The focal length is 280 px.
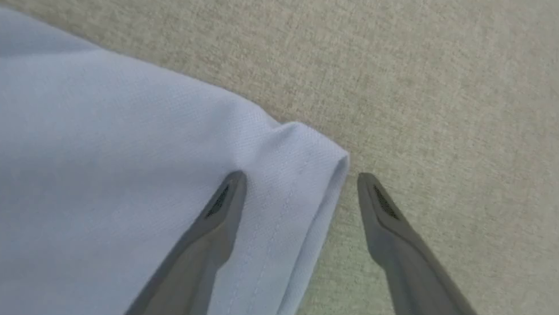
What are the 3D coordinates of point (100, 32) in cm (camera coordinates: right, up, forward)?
(-5.6, 3.9, 8.9)

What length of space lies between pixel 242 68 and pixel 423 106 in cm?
8.5

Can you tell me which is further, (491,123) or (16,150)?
(491,123)

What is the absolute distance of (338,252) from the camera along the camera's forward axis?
116mm

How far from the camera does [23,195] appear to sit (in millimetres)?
84

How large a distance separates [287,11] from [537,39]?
15.9 cm

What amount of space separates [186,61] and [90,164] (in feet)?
0.14

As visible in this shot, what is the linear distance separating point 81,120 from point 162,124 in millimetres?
22

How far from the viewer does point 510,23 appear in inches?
5.63

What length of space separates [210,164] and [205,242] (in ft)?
0.09

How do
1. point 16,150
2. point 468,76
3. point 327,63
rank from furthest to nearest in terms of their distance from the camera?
point 468,76 > point 327,63 > point 16,150

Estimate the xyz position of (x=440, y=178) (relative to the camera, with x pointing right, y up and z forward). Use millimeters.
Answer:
(77, -10, 130)

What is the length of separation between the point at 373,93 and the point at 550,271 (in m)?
0.17

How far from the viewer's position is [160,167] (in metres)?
0.09

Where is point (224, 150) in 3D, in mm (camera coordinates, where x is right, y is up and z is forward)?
(-19, 3, 98)

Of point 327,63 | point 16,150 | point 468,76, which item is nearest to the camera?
point 16,150

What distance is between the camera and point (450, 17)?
130 mm

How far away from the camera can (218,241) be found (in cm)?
8.2

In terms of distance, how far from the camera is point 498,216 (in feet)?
0.47

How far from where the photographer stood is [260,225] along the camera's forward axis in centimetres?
10.4

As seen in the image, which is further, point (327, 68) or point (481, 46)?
point (481, 46)

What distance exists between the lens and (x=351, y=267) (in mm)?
118

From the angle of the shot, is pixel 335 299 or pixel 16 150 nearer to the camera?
pixel 16 150
